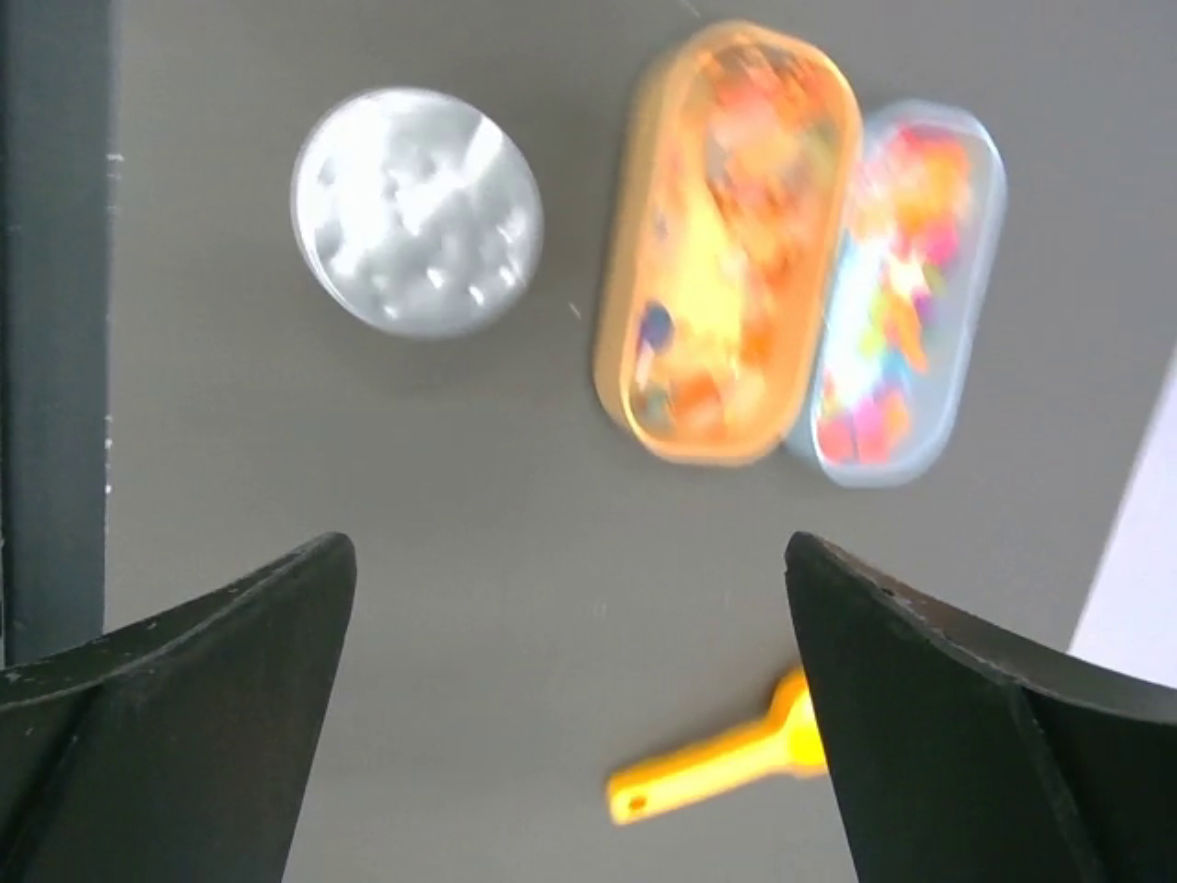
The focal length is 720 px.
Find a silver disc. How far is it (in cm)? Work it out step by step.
Position in the image: (414, 197)
Opposite edges: (293, 213), (541, 213)
Apparent size = 541 - 293 = 248 px
True size ≈ 8.5 cm
Distance = focal length × true size / apparent size = 720 × 8.5 / 248 = 24.7 cm
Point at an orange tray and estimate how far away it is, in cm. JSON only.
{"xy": [745, 138], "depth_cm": 33.7}
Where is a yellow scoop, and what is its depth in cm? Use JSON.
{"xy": [782, 744], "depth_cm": 44.9}
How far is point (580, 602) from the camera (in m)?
0.403
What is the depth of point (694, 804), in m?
0.487
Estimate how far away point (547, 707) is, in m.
0.414
